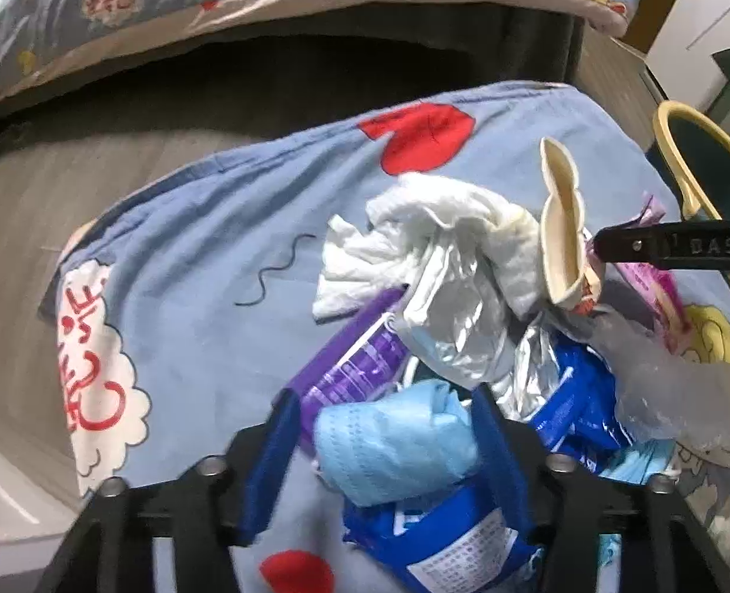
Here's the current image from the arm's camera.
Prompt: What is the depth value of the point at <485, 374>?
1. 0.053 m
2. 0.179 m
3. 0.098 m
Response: 2

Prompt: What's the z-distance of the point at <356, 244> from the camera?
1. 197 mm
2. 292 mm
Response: 1

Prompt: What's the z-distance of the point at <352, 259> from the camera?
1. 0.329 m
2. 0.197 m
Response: 2

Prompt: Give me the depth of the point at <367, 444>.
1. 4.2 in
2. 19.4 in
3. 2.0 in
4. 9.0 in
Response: 1

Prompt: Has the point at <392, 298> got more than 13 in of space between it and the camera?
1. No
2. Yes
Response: 1

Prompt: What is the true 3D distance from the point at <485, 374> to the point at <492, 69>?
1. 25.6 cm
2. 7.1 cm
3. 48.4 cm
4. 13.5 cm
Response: 3

